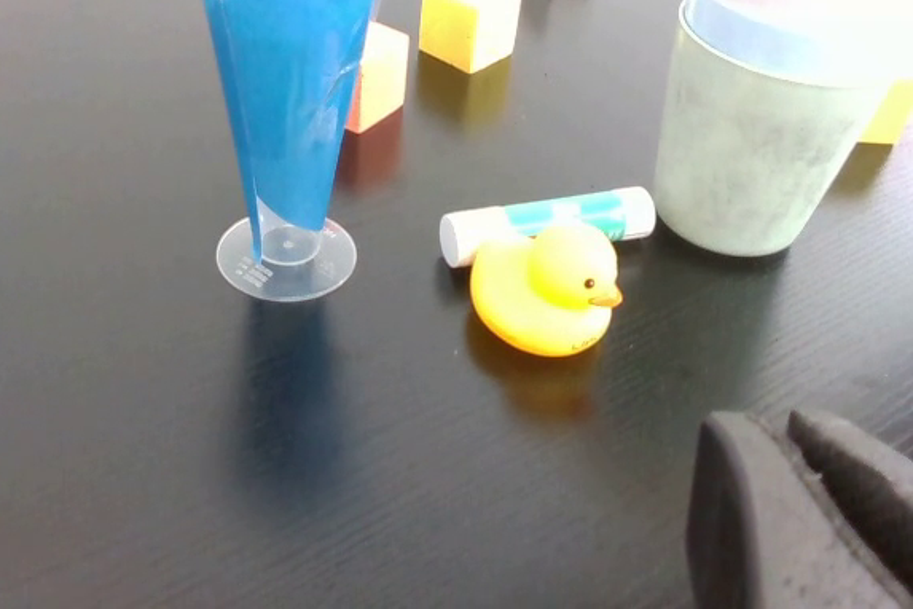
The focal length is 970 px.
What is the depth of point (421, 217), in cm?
38.1
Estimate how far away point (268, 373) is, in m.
0.305
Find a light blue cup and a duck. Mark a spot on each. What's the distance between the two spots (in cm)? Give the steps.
Light blue cup: at (822, 55), depth ≈ 30.1 cm
Duck: at (547, 294), depth ≈ 30.8 cm
Difference across the image ≈ 11.2 cm
Depth difference = 30.8 - 30.1 = 0.7 cm
Total distance = √(difference across the image² + depth difference²) = √(11.2² + 0.7²) = 11.2 cm
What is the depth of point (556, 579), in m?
0.254
